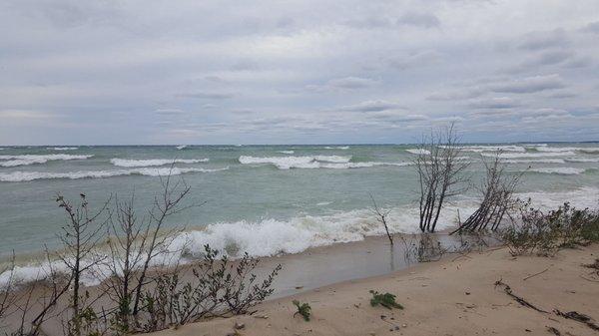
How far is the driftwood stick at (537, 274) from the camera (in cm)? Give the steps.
Edges: (522, 279), (549, 268)
Real span ≈ 36.3 cm
Span in pixels = √((549 - 522)² + (279 - 268)²) = 29 px
Focal length ≈ 400 px
Distance = focal length · real span / span in pixels = 400 · 36.3 / 29 = 500.7 cm
